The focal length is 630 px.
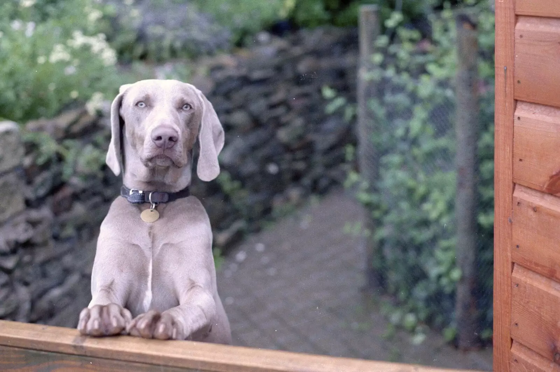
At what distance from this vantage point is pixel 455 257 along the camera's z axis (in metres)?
4.04

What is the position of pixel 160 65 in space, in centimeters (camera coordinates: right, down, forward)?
(-89, -90, 471)

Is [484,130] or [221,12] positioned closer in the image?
[484,130]

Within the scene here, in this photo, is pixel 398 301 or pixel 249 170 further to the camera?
pixel 249 170

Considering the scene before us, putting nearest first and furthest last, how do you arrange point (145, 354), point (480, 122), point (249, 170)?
1. point (145, 354)
2. point (480, 122)
3. point (249, 170)

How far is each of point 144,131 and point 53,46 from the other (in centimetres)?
237

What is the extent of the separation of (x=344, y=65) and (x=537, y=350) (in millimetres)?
5222

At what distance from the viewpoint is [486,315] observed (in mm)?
3998

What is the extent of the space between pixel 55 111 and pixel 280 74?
2741mm

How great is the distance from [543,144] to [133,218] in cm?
102

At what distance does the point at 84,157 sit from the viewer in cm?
340

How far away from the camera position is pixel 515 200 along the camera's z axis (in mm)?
1603

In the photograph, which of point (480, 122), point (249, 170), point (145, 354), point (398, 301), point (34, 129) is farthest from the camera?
point (249, 170)

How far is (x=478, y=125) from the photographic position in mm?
3855

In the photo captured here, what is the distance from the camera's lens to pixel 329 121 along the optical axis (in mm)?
6539

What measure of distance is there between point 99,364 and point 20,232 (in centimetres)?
168

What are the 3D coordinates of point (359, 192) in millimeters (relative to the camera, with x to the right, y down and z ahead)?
(594, 50, 4715)

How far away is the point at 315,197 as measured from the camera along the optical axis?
6.28m

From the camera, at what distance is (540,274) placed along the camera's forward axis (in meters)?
1.56

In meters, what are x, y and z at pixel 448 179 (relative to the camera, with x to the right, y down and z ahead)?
(1.10, -0.04, 4.11)

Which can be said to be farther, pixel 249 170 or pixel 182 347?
pixel 249 170

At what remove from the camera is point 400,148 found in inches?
174

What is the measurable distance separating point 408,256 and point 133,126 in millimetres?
3231
